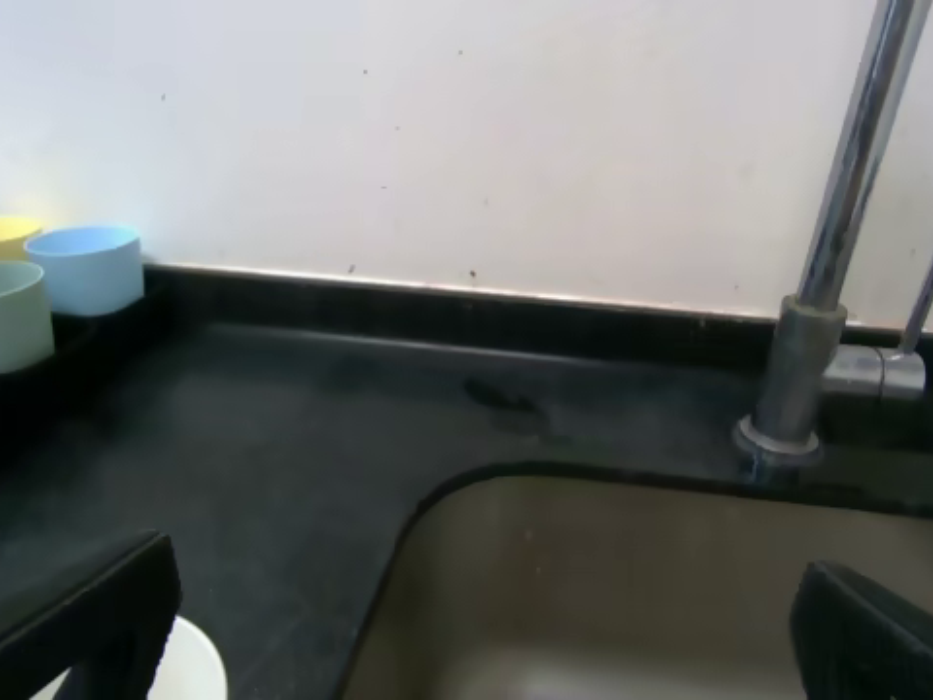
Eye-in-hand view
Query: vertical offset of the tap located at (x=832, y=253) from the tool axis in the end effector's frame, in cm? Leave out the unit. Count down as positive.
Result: +4.1
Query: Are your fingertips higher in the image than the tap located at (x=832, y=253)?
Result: no
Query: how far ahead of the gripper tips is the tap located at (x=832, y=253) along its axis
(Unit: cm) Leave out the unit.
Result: 27.5
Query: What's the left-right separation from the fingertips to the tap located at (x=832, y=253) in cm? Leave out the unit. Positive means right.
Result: +19.0
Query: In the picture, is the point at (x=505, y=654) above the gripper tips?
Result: no
